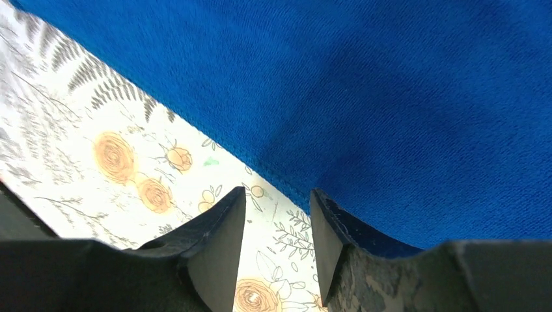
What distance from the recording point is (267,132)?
0.16 metres

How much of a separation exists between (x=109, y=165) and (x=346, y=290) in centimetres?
20.2

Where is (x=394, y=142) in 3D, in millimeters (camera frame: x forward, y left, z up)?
(136, -56, 9)

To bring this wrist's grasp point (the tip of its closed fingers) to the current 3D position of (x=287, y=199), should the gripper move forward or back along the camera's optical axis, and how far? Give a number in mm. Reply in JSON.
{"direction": "forward", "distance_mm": 25}

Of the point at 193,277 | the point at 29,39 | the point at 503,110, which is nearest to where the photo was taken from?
the point at 193,277

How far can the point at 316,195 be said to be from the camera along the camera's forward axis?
12.9 cm

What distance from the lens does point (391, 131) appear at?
136mm

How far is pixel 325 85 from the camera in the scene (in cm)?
14.0

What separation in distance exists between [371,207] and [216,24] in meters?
0.12

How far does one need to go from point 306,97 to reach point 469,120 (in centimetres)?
7.4

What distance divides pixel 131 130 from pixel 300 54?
12.9cm

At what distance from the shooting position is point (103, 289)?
0.04m

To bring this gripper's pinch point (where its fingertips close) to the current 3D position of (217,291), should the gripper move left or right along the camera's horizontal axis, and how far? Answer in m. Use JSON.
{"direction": "left", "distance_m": 0.018}

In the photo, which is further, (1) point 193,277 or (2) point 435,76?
(2) point 435,76

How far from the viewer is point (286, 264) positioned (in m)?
0.19

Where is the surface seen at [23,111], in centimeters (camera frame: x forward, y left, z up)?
(21.8, 19.9, 3.8)

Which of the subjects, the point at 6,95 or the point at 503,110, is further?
the point at 6,95

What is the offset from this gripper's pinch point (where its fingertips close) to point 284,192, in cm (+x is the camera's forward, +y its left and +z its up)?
(2.0, -0.5, -0.3)

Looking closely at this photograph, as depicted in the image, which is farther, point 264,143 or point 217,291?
point 264,143

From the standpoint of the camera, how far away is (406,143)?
0.14 m

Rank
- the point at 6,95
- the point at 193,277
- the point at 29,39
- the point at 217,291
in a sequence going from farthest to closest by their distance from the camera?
the point at 6,95
the point at 29,39
the point at 217,291
the point at 193,277

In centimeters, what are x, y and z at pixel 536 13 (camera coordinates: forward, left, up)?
(10.9, -10.0, 5.7)

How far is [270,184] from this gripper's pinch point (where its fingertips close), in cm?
2.6

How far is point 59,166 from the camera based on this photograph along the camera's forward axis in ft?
0.74

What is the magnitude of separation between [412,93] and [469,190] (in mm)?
53

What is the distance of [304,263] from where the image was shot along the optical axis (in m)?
0.18

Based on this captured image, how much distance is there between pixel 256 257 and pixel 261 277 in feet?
0.05
